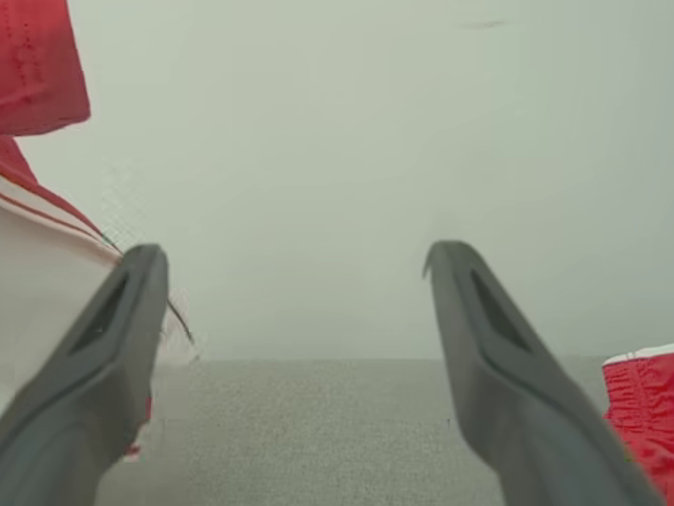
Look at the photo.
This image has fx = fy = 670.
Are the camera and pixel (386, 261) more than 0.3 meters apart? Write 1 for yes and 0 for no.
1
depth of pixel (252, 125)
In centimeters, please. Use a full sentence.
In this image, the depth of pixel (252, 125) is roughly 57.7 centimeters.
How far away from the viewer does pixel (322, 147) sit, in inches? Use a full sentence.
Pixel (322, 147) sits 22.7 inches from the camera.
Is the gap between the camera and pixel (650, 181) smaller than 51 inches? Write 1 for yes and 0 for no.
1
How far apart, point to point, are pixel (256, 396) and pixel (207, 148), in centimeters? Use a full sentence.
The segment joining pixel (256, 396) and pixel (207, 148) has a length of 24.3 centimeters.
